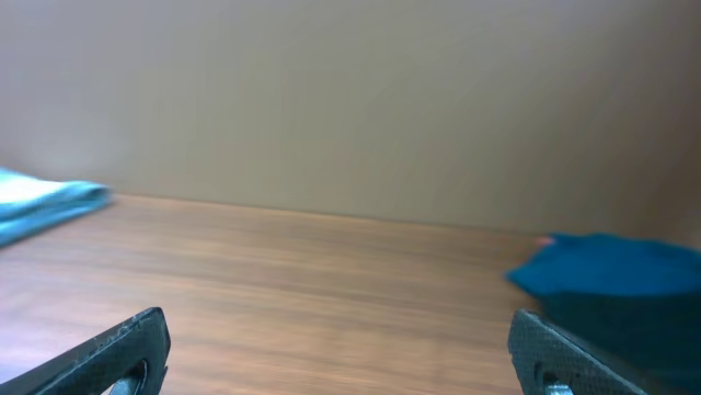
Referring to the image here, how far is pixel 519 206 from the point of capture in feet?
1.94

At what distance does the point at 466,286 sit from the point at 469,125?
244mm

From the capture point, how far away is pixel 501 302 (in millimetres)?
436

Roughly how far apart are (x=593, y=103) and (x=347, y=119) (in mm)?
360

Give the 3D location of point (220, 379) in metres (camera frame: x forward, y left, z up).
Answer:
(0.312, 0.112, -0.161)

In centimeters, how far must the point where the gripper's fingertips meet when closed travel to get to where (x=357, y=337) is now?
29.6

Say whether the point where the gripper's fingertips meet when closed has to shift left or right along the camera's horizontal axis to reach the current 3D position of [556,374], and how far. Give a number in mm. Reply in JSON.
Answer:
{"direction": "right", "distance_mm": 46}

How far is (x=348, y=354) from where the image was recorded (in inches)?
13.64

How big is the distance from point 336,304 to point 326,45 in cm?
36.4

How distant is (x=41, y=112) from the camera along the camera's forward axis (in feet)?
2.05

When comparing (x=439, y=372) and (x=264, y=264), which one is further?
(x=264, y=264)

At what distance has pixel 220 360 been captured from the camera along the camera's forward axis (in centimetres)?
33.1

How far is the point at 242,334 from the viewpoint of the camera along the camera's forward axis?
363 millimetres

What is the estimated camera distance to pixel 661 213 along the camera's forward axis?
0.57 m

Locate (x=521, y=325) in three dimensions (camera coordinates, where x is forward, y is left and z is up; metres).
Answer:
(0.091, -0.045, -0.033)

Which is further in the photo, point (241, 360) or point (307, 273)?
point (307, 273)

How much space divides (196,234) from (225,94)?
22.6cm

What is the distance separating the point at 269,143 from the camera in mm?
597

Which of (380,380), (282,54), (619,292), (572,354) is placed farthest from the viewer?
(282,54)

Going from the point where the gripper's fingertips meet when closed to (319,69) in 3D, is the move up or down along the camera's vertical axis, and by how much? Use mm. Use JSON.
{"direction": "up", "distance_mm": 227}

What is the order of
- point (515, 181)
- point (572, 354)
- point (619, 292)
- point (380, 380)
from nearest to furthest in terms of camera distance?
point (572, 354) → point (380, 380) → point (619, 292) → point (515, 181)

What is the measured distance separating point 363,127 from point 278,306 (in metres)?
0.30

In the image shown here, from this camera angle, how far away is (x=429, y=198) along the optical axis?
60.3 cm

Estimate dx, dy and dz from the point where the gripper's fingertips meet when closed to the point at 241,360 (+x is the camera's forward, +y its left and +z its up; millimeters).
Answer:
(237, 99, -119)

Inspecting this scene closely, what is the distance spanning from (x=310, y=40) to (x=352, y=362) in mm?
433

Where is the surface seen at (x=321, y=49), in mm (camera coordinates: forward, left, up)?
(525, 38, 217)

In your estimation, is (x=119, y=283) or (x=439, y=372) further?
(x=119, y=283)
